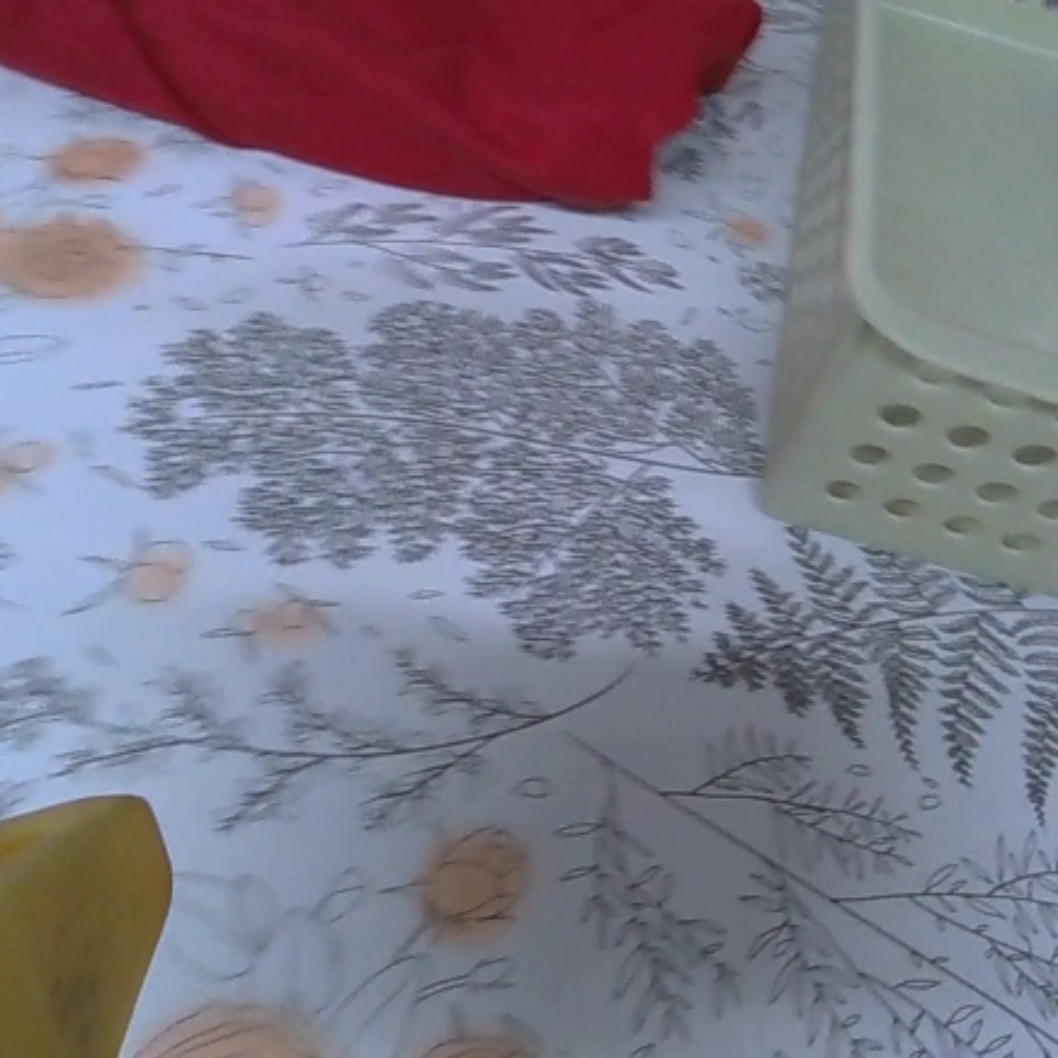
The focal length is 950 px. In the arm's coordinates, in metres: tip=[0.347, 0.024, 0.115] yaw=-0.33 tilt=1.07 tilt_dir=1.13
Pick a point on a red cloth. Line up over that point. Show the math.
Red cloth: at (476, 44)
Where the gripper would land: (535, 982)
Offset right in the picture ~ -0.029 m
Offset up in the picture ~ 0.231 m
Picture right, in the arm's axes = (cos(yaw), sin(yaw)) = (cos(-0.33), sin(-0.33)) = (0.946, -0.324)
Picture up, in the arm's axes = (-sin(yaw), cos(yaw)) = (0.324, 0.946)
Move = offset right * picture right + offset up * picture up = -0.029 * (0.946, -0.324) + 0.231 * (0.324, 0.946) = (0.047, 0.228) m
Target = tip + move = (0.347, 0.024) + (0.047, 0.228) = (0.394, 0.252) m
Distance to move = sqrt(0.047**2 + 0.228**2) = 0.233 m
Lined up to begin with (within 0.02 m)? 0.233 >= 0.02, so no
